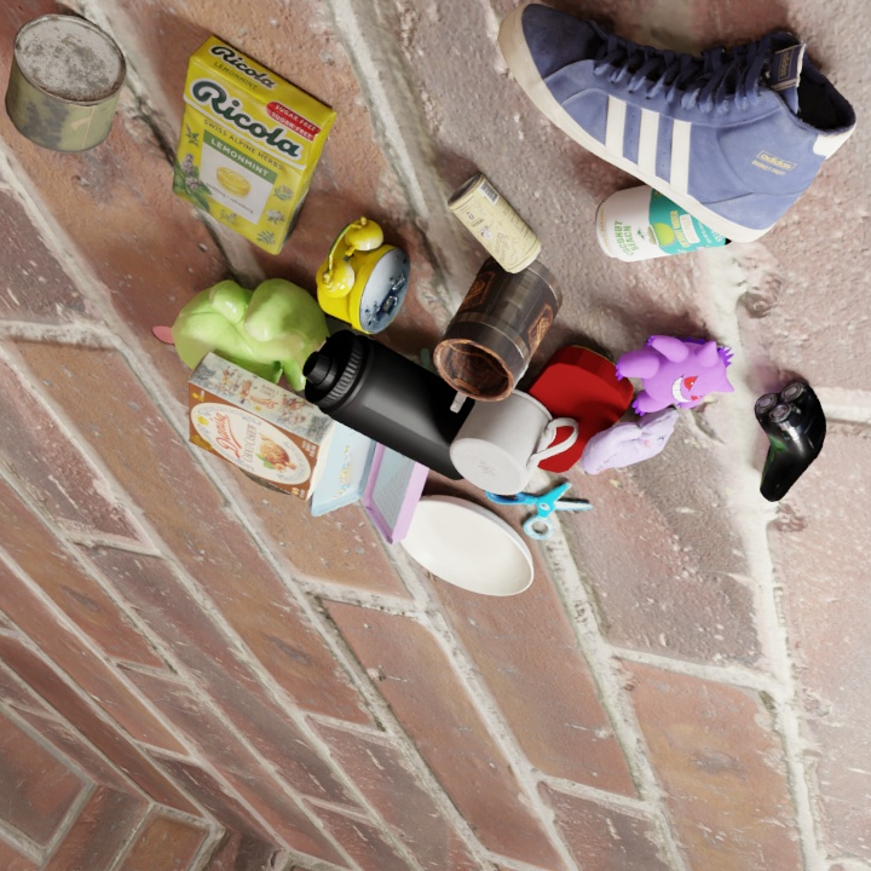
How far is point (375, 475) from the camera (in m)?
1.190
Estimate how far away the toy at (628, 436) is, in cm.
102.8
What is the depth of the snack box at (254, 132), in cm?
97.1
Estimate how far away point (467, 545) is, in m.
1.322
